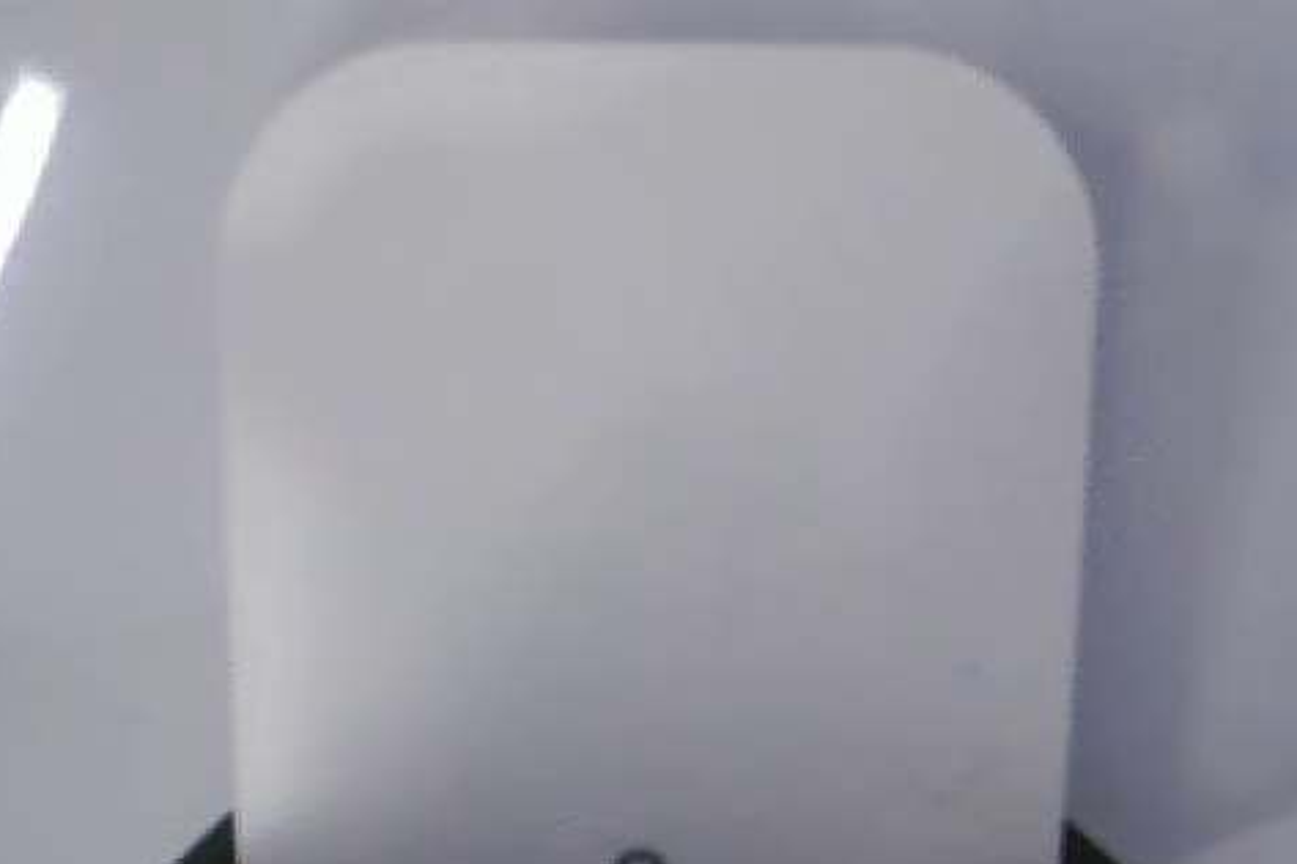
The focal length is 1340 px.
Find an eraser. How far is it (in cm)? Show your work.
Position in the image: (662, 552)
Edges: (234, 678), (1070, 678)
Apparent size = 1070 − 234 = 836 px
Physical size ≈ 6.0 cm
Distance = focal length × physical size ÷ apparent size = 1340 × 6.0 ÷ 836 = 9.6 cm
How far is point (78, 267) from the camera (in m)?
0.124
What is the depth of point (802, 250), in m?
0.090
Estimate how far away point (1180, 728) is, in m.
0.120
